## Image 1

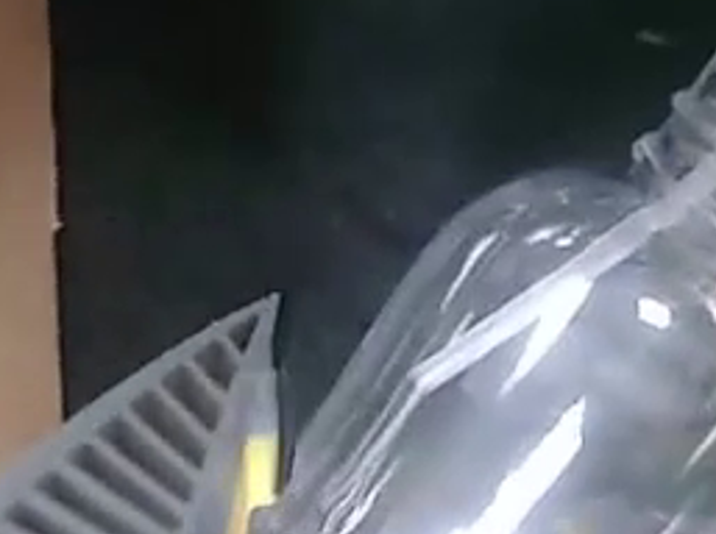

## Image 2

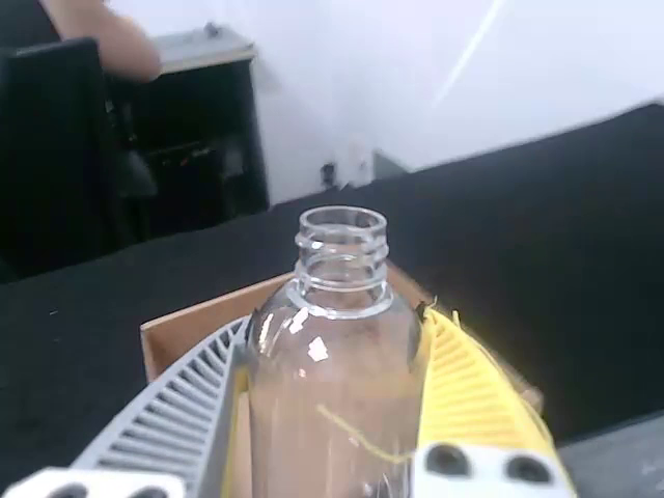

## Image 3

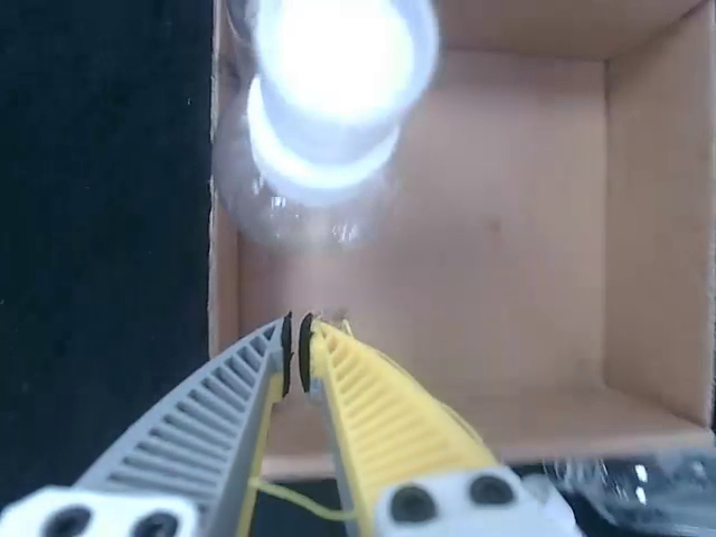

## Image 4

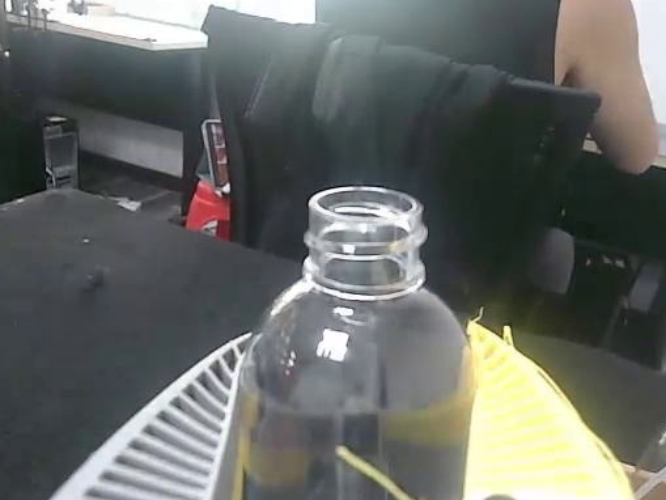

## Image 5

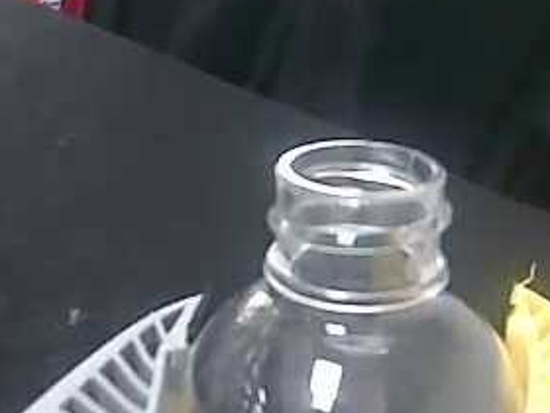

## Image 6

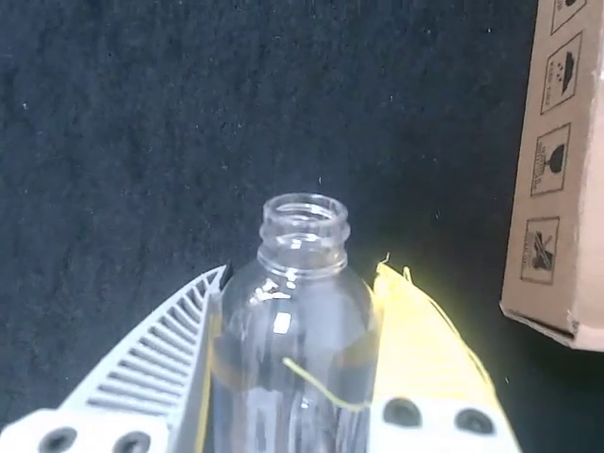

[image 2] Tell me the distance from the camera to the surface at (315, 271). About 10.9 centimetres
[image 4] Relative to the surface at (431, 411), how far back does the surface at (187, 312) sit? About 32.5 centimetres
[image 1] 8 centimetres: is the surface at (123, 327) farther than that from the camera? Yes
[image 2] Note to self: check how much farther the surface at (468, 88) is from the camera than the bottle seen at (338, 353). About 92.1 centimetres
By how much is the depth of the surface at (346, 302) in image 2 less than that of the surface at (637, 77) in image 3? 9.1 centimetres
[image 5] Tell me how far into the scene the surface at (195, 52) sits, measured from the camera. About 72.0 centimetres
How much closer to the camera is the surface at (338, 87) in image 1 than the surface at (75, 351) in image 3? 3.8 centimetres
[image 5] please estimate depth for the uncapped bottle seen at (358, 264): About 10.2 centimetres
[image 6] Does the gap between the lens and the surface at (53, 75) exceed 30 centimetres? No
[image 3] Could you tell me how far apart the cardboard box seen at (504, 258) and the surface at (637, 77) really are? About 8.6 centimetres
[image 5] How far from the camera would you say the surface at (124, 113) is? About 44.2 centimetres
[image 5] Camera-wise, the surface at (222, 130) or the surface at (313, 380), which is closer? The surface at (313, 380)
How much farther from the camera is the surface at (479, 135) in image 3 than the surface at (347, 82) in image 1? 6.1 centimetres
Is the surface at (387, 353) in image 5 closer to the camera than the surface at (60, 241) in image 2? Yes
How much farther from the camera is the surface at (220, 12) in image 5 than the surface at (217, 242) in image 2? 20.8 centimetres
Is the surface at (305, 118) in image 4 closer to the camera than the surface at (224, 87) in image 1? No
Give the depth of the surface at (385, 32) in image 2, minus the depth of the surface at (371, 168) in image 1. 105.2 centimetres
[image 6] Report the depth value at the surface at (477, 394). About 8.3 centimetres
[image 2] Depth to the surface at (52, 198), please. About 63.6 centimetres
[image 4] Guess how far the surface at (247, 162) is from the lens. About 78.5 centimetres
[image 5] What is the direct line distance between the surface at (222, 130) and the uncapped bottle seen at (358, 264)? About 35.7 centimetres
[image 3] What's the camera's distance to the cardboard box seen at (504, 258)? About 21.0 centimetres
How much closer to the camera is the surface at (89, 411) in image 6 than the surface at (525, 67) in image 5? 61.4 centimetres
